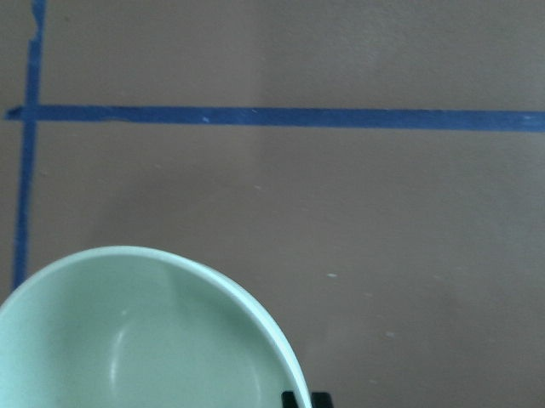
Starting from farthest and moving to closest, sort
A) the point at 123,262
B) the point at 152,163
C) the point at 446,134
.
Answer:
the point at 152,163, the point at 446,134, the point at 123,262

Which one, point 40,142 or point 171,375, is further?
point 40,142

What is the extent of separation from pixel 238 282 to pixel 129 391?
0.07 m

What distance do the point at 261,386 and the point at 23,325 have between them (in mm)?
110

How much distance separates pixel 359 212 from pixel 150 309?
4.53 inches

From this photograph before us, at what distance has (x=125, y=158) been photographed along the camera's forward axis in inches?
8.92

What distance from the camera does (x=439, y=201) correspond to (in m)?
0.20

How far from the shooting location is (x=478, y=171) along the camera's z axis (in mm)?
194

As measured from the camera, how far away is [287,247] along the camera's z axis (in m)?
0.21

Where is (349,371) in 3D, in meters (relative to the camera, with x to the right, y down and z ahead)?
(0.039, 0.086, 0.200)

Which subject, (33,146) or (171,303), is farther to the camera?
(33,146)

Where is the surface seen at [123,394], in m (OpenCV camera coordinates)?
(-0.075, 0.096, 0.196)

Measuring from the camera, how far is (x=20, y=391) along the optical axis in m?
0.17

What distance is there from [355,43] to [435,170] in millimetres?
78

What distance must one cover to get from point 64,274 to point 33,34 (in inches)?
6.39

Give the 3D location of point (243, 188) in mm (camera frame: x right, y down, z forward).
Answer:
(-17, -8, 214)

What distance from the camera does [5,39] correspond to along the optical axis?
244 mm

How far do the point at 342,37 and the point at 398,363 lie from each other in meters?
0.17

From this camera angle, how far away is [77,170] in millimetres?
232

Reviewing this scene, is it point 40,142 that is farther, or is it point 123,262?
point 40,142

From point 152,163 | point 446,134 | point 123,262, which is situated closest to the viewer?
point 123,262

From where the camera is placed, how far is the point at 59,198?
0.765 ft

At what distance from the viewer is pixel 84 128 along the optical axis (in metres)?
0.23
